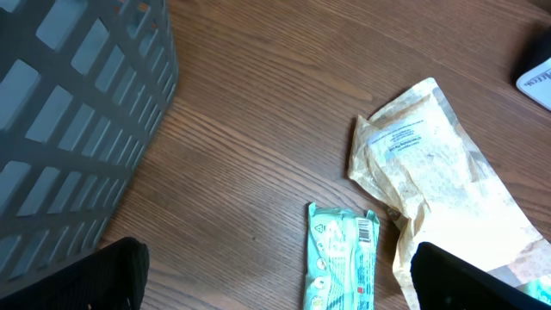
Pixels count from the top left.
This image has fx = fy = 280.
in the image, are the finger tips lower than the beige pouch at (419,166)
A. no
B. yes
B
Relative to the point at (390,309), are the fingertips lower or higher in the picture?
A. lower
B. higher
B
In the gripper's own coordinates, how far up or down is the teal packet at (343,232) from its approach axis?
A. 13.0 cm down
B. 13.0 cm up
A
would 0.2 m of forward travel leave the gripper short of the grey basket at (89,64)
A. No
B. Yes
A
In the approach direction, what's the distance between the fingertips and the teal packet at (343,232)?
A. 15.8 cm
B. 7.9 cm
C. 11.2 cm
A
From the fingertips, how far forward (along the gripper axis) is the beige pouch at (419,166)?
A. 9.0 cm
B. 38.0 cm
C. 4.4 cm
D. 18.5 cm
D
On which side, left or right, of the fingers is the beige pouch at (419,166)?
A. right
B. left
A
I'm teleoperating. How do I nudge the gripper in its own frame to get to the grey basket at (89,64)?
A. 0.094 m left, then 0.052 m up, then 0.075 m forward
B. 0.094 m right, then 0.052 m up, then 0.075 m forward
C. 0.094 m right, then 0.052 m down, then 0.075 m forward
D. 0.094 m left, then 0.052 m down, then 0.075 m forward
A
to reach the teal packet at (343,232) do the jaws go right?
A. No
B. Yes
B
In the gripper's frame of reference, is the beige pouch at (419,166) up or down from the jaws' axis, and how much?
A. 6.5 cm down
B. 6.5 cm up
A
